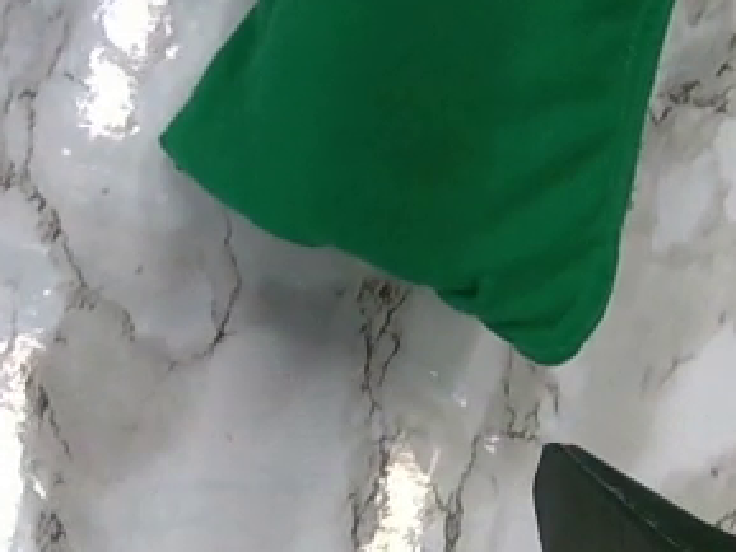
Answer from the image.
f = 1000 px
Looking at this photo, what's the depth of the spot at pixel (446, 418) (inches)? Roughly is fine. Roughly 10 inches.
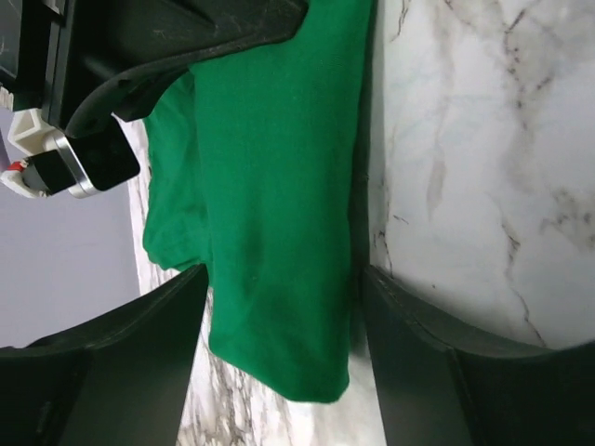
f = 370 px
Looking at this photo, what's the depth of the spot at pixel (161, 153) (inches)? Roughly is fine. Roughly 13 inches.
